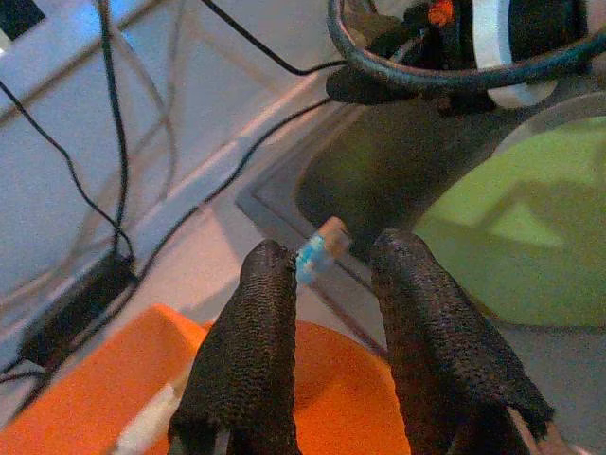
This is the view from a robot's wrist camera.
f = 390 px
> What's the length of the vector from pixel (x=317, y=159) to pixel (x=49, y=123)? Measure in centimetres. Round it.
27 cm
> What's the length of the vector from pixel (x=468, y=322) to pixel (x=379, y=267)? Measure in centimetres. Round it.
3 cm
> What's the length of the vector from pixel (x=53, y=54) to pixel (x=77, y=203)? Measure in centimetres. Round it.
15 cm
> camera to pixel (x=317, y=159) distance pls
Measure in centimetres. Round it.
40 cm
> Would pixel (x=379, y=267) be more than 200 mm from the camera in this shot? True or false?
false
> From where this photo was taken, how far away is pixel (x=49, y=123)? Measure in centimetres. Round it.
37 cm
